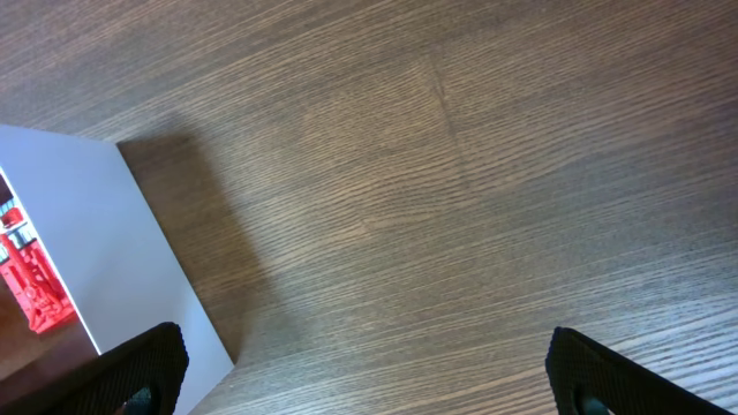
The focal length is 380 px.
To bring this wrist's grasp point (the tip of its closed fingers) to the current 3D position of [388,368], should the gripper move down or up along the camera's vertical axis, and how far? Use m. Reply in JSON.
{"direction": "down", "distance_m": 0.078}

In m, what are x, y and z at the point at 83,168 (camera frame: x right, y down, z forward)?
(-0.179, -0.024, 0.236)

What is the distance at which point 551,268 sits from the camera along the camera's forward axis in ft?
0.804

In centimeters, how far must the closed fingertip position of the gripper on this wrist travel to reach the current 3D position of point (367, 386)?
19.2

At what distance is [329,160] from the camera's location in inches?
10.22

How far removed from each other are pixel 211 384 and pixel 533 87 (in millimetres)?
293

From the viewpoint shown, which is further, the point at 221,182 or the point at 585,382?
the point at 221,182

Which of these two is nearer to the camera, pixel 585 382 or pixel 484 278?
pixel 585 382

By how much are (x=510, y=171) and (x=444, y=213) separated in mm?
51

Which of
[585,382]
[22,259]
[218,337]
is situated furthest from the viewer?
[218,337]

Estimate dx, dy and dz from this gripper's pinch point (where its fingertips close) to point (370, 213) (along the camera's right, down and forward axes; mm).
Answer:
(4, -30, 163)

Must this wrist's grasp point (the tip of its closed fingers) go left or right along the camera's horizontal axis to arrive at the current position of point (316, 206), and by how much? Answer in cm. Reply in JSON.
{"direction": "left", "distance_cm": 3.4}

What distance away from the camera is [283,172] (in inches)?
10.38

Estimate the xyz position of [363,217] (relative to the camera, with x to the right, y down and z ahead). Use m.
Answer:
(-0.001, 0.008, 0.258)

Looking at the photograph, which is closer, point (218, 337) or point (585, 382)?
point (585, 382)

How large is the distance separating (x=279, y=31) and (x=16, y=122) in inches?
8.61

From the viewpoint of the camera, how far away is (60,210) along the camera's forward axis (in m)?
0.206

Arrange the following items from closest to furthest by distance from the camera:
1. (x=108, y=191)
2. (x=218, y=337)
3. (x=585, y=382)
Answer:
(x=585, y=382) < (x=108, y=191) < (x=218, y=337)

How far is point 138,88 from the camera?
0.274 metres

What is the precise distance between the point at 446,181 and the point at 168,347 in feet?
0.651

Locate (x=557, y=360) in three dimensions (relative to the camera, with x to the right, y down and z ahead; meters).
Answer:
(0.047, 0.038, 0.090)

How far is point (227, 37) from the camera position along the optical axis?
26.4 cm

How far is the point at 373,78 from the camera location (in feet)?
0.832

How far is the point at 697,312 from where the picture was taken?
23.6 centimetres

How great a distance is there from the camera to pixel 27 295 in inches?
8.41

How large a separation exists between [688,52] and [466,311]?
21.5 centimetres

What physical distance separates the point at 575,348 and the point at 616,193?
0.648 ft
